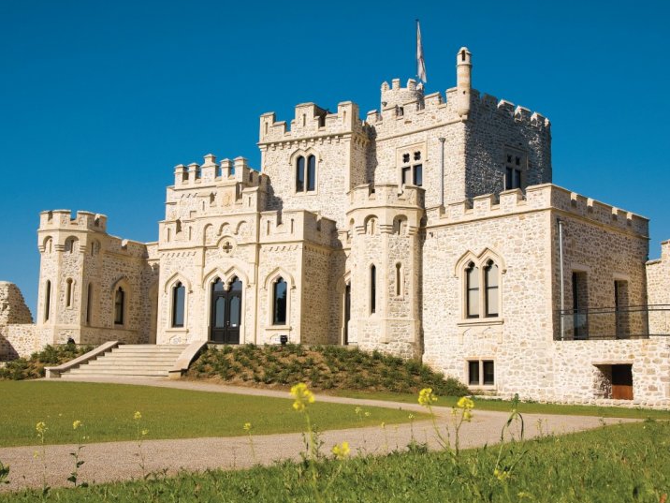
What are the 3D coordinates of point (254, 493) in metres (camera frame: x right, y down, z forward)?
(-0.76, 2.29, 7.26)

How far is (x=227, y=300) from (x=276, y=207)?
666 centimetres

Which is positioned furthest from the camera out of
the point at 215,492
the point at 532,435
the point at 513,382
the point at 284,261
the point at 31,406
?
the point at 284,261

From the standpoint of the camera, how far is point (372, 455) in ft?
31.9

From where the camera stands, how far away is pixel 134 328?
38.0m

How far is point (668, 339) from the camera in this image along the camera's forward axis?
72.7ft

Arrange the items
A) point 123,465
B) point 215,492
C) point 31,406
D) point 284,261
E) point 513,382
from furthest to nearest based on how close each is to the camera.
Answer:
1. point 284,261
2. point 513,382
3. point 31,406
4. point 123,465
5. point 215,492

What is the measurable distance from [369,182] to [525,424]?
23483mm

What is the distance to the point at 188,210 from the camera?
39435mm

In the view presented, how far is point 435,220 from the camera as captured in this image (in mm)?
29655

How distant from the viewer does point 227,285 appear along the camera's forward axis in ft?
109

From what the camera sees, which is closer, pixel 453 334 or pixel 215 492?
pixel 215 492

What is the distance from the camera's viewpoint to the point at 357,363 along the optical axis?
27.4 meters

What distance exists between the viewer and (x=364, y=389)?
82.3 ft

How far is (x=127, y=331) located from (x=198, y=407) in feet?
67.4

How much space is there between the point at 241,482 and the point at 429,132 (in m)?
29.2

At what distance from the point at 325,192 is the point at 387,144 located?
12.5 feet

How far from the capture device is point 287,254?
32.5 metres

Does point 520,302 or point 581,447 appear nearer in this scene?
point 581,447

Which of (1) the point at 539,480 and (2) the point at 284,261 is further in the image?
(2) the point at 284,261

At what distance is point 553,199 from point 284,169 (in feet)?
52.8

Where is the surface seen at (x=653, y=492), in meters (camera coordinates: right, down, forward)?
(2.32, 1.75, 5.55)

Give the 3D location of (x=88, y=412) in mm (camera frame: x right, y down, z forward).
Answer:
(-5458, 3562, 16997)
